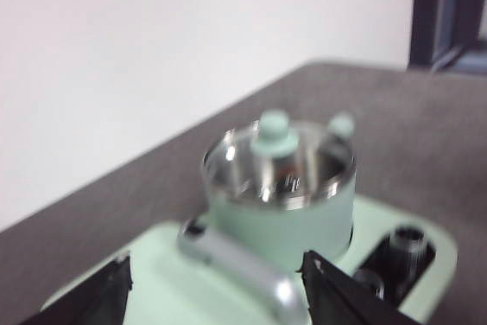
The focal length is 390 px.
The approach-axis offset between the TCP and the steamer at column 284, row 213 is 21 centimetres.
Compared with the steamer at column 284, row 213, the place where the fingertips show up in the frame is lower.
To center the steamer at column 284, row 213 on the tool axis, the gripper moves 6 centimetres right and 9 centimetres down.
